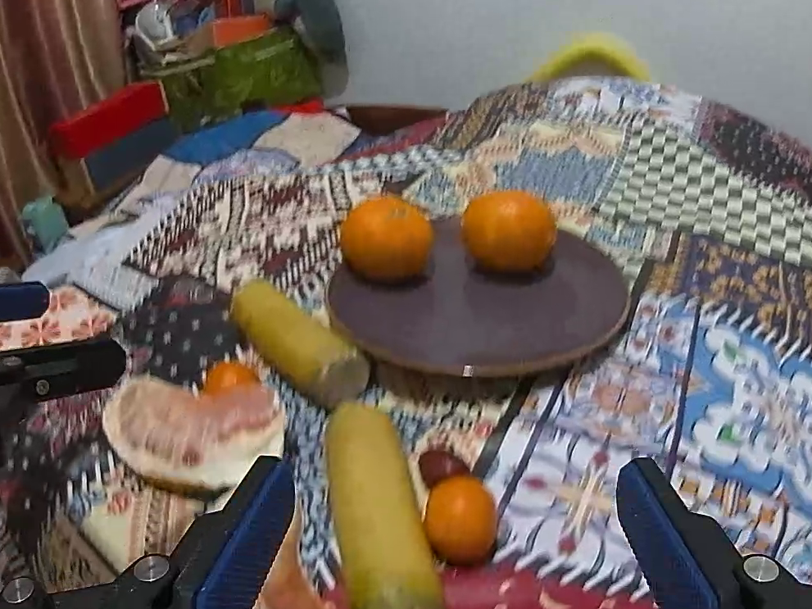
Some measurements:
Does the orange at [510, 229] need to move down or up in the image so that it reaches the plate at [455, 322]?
Down.
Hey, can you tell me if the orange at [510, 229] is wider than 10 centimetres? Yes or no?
No.
